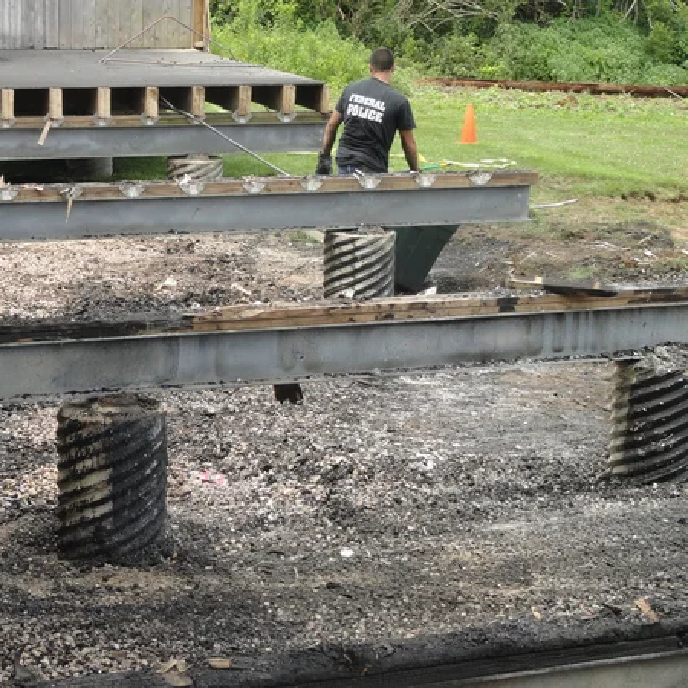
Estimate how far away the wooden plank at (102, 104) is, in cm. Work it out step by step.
Opposite edges: (102, 87), (102, 125)
Actual size ~ 36.3 cm
Size in pixels = 125 - 87 = 38 px
Focal length ~ 1460 px
Distance = focal length * actual size / size in pixels = 1460 * 36.3 / 38 = 1394.7 cm
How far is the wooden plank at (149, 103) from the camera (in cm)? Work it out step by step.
Opposite edges: (150, 86), (149, 125)
Actual size ~ 36.8 cm
Size in pixels = sqrt((150 - 149)**2 + (125 - 86)**2) = 39 px
Distance = focal length * actual size / size in pixels = 1460 * 36.8 / 39 = 1377.6 cm
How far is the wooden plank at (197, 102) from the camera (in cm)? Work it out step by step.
Opposite edges: (198, 85), (198, 117)
Actual size ~ 30.7 cm
Size in pixels = 117 - 85 = 32 px
Distance = focal length * actual size / size in pixels = 1460 * 30.7 / 32 = 1400.7 cm
